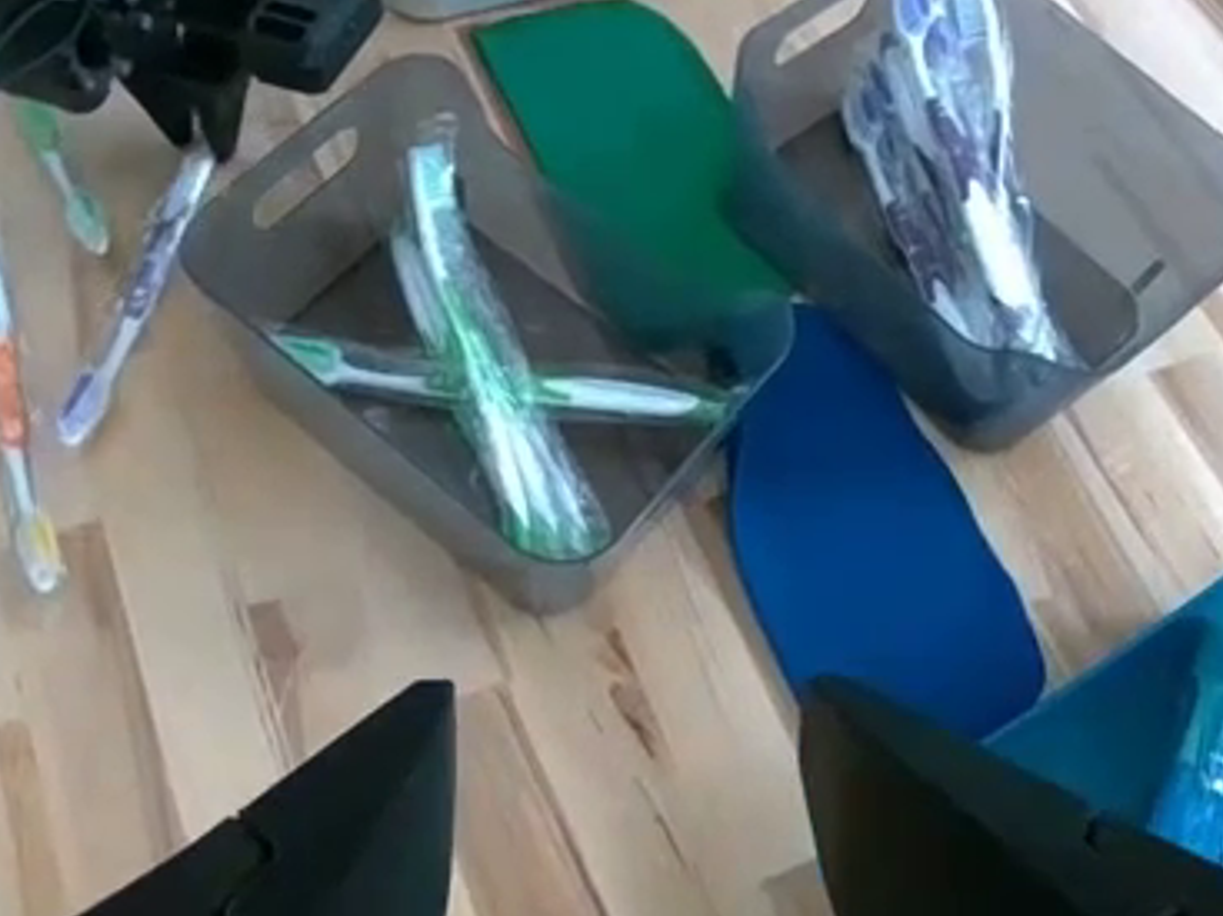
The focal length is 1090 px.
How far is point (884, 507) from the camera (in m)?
0.44
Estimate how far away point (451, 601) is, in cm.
42.6
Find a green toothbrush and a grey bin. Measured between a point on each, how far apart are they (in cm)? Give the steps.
Green toothbrush: at (98, 234), depth: about 48.0 cm
Grey bin: at (1158, 201), depth: about 45.8 cm
Offset across the image: about 46.0 cm
Depth offset = 48.0 - 45.8 = 2.2 cm
Total distance = sqrt(offset across the image^2 + depth offset^2) = sqrt(46.0^2 + 2.2^2) = 46.1 cm
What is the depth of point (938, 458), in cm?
45.4
